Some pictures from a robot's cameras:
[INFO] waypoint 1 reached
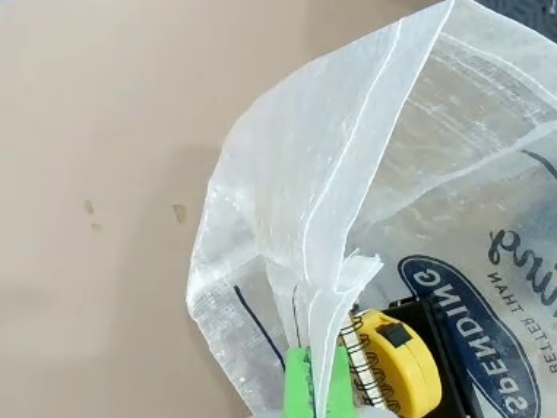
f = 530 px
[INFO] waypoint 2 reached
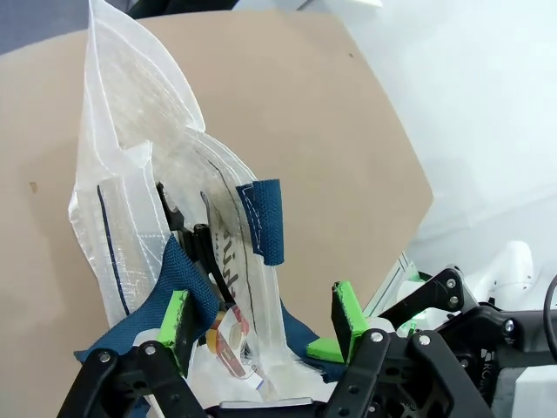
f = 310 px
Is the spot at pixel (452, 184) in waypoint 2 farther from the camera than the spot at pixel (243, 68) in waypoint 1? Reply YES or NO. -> YES
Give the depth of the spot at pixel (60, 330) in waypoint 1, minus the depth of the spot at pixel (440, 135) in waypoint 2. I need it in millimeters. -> -954 mm
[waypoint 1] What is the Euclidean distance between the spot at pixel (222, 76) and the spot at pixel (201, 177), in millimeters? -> 79 mm
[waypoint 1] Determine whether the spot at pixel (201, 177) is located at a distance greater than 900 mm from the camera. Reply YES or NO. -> NO
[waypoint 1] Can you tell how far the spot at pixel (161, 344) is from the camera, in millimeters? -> 327 mm
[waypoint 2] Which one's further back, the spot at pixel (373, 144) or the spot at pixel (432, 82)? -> The spot at pixel (432, 82)
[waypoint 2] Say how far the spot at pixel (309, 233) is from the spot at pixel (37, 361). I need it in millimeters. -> 419 mm
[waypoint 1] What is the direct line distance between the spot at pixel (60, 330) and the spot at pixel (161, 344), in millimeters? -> 66 mm
